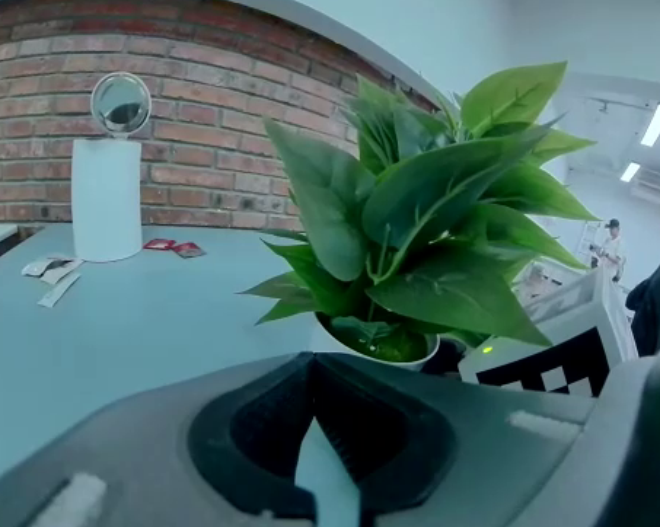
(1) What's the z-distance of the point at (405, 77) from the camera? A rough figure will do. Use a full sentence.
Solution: The photo places the point at (405, 77) at a depth of 25 inches.
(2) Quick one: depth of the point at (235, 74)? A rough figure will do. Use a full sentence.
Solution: Measured from the camera, the point at (235, 74) is 17 inches away.
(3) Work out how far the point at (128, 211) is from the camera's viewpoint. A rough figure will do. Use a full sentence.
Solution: The camera is separated from the point at (128, 211) by 12 inches.
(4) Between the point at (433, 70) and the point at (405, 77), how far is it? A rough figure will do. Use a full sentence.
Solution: The distance of the point at (405, 77) from the point at (433, 70) is about 5 inches.
